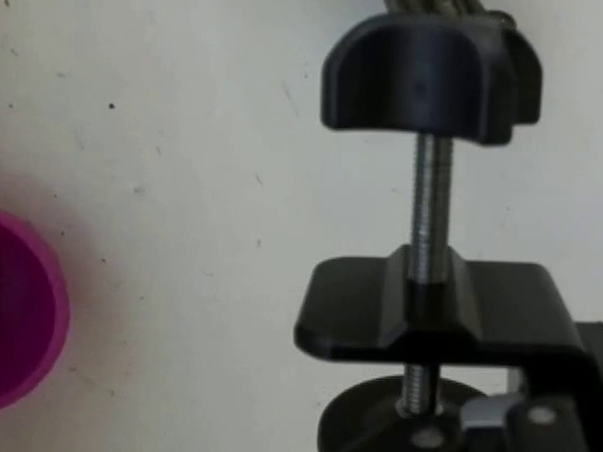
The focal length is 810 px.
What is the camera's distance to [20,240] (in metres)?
0.230

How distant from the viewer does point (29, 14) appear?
25.3cm

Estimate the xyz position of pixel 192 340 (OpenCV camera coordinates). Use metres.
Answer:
(-0.035, 0.038, 0.273)

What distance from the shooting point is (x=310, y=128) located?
266mm

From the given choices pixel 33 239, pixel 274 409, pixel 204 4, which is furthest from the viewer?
pixel 274 409

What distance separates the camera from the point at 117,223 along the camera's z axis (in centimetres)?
26.5

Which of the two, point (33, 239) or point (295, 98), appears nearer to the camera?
point (33, 239)

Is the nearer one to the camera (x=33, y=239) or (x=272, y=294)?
(x=33, y=239)

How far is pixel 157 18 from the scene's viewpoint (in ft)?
0.841

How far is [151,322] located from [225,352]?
0.026m

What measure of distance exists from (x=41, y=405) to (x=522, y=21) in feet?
0.656

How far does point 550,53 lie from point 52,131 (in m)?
0.160

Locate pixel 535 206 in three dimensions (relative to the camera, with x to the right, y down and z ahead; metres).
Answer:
(0.082, -0.007, 0.278)

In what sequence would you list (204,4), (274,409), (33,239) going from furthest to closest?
(274,409) > (204,4) > (33,239)

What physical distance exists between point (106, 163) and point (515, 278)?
0.143 meters

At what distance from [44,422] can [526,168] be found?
18.0cm

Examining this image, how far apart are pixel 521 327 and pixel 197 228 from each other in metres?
0.143

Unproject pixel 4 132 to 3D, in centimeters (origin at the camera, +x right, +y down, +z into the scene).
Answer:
(-8.6, -2.7, 25.8)

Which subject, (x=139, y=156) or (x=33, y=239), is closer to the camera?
(x=33, y=239)

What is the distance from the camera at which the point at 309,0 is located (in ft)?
0.852

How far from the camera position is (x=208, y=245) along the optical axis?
26.9 centimetres

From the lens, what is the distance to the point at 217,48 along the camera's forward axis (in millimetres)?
259

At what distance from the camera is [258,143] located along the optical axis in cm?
26.5
